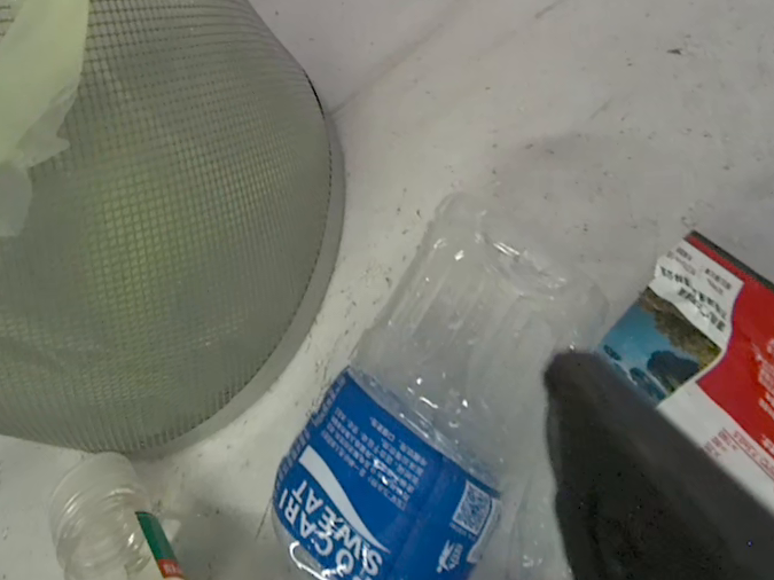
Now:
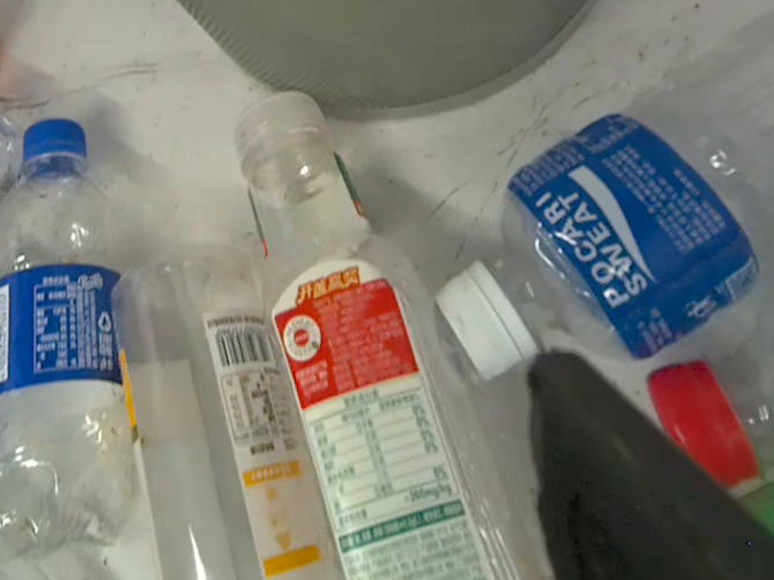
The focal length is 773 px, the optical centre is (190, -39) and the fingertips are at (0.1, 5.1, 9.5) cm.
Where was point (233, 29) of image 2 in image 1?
[17, 425]
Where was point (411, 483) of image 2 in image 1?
out of view
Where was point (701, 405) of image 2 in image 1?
out of view
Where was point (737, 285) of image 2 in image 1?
[468, 517]
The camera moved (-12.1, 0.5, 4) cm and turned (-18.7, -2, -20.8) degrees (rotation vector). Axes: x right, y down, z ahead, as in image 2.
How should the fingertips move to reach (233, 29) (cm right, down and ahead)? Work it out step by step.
In image 1: (17, 425)
Lens distortion: small
Without the rotation = (17, 425) rotated by (18.7, 2, 20.8) degrees = (-31, 59)
Disparity in x = -31 - 233 = -264 px
Pixels from centre = -31 - 190 = -221 px
Depth = (focal length · move right - pixels from centre · move ahead) / disparity = (773 · (-12.1) - (-221) · 4) / (-264) = (-9353.3 - (-884)) / (-264) = -8469.3 / (-264) = 32.1 cm
Right of the camera ≈ 1.8 cm
Down from the camera ≈ 2.6 cm
From the fingertips = (right, down, depth) - fingertips = (1.8, 2.6, 32.1) - (0.1, 5.1, 9.5) = (1.7, -2.5, 22.6) cm
Between the fingers? no
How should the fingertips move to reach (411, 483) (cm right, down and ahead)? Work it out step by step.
In image 1: out of view, so can't triangulate
Depth by eye ≈ 22.5 cm
Right of the camera ≈ 6.4 cm
Down from the camera ≈ 14.2 cm
From the fingertips = (right, down, depth) - fingertips = (6.4, 14.2, 22.5) - (0.1, 5.1, 9.5) = (6.3, 9.1, 13.0) cm
Between the fingers? no
